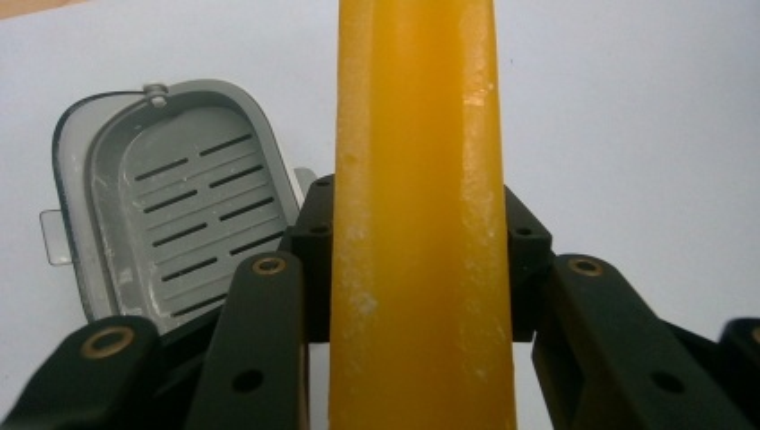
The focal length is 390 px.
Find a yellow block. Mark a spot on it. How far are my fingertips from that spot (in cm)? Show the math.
Where the fingertips would meet: pixel (397, 198), depth ≈ 10.8 cm
Yellow block: pixel (420, 335), depth ≈ 7.1 cm
Forward = object depth − fingertip depth = 7.1 − 10.8 = -3.7 cm
Right of the fingertips ≈ 0.3 cm
Down from the fingertips ≈ 2.7 cm
Distance = √(forward² + right² + down²) = √((-3.7)² + 0.3² + 2.7²) = 4.6 cm
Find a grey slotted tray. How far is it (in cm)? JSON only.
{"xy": [190, 206], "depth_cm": 17.2}
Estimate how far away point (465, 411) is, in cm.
6.9
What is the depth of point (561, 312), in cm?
7.1
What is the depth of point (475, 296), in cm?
7.2
